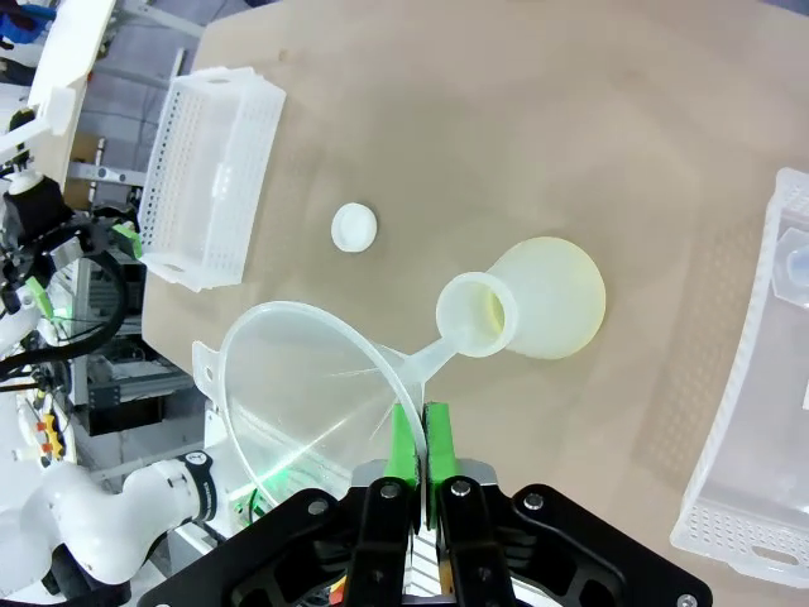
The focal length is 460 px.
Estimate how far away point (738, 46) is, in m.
0.29
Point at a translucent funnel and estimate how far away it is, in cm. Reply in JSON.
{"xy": [305, 381], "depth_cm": 17.5}
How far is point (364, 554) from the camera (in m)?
0.08
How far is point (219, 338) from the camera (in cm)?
62.5
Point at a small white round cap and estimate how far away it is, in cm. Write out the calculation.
Location: (355, 228)
Opposite edges: (354, 202), (354, 252)
Apparent size = 252 - 202 = 50 px
True size: about 5.4 cm
Depth = focal length * true size / apparent size = 460 * 5.4 / 50 = 49.7 cm
